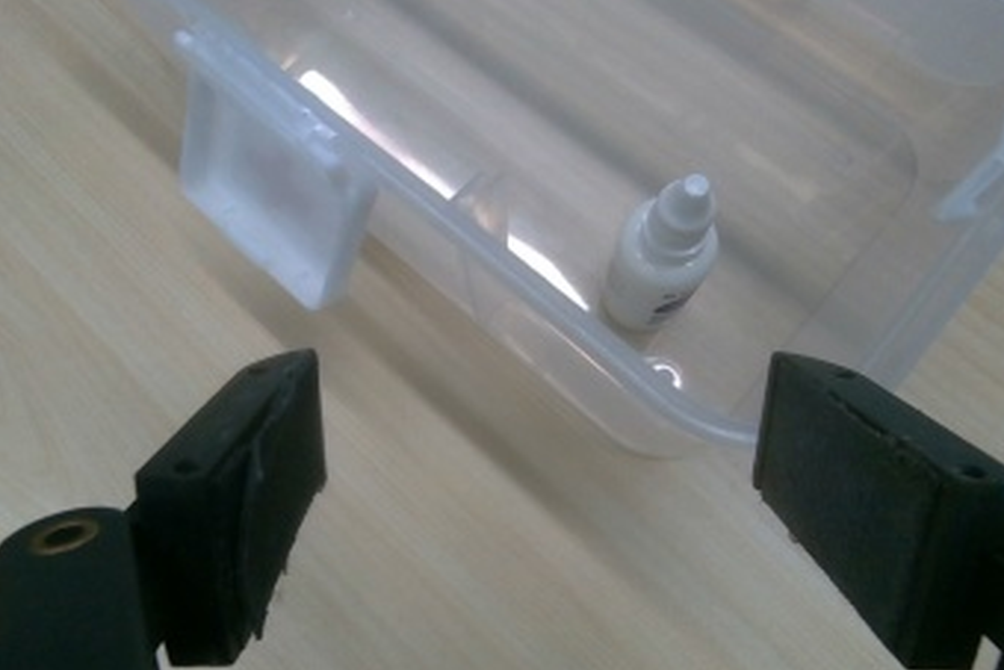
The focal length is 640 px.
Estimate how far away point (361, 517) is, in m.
0.23
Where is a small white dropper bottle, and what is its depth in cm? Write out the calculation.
Location: (662, 258)
Endpoints: (624, 232), (706, 273)
Size in pixels = sqrt((706 - 624)^2 + (273 - 232)^2) = 92 px
Physical size: about 2.8 cm
Distance from the camera = focal length * physical size / size in pixels = 640 * 2.8 / 92 = 19.5 cm
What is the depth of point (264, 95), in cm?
16.3
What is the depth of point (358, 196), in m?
0.17
